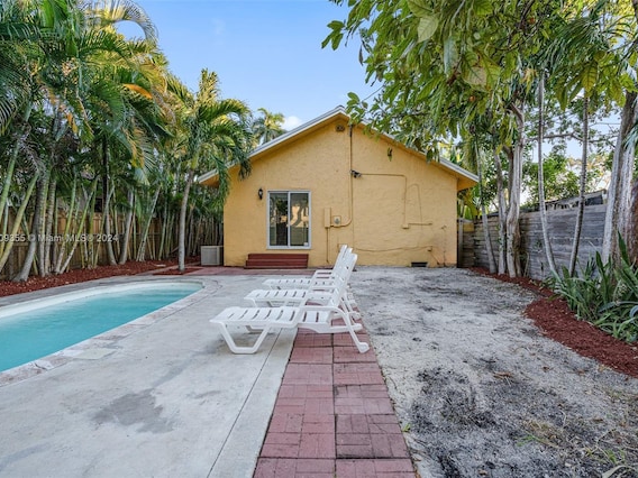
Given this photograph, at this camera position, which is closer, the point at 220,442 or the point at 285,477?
the point at 285,477

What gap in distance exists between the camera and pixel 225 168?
33.1ft

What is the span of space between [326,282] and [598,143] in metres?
8.18

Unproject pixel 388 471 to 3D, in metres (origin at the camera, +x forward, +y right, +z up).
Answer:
(1.71, 0.35, -1.16)

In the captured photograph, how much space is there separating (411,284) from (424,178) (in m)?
4.96

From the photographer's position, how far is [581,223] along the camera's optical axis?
548 centimetres

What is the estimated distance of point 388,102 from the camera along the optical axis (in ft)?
10.8

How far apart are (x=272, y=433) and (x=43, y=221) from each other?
8.77 metres

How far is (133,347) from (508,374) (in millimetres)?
3625

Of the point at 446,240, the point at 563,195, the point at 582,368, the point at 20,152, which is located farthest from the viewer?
the point at 563,195

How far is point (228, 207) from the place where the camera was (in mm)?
11729

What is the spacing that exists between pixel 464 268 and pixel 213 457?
10.8 m

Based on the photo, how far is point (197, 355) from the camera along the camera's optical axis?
344 centimetres

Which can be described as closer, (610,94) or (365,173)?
(610,94)

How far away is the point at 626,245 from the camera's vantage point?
430 cm

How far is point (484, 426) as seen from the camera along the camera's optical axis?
83.1 inches

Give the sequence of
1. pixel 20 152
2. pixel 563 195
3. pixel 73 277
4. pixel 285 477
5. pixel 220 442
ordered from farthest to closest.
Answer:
pixel 563 195 → pixel 73 277 → pixel 20 152 → pixel 220 442 → pixel 285 477

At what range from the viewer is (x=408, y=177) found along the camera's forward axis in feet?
38.0

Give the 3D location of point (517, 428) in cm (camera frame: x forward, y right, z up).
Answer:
(208, 123, -117)

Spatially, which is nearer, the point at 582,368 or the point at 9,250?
the point at 582,368

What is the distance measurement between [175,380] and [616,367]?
3796mm

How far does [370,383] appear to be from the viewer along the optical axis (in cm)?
274

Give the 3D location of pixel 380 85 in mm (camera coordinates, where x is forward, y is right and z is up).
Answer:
(3318, 596, 1483)
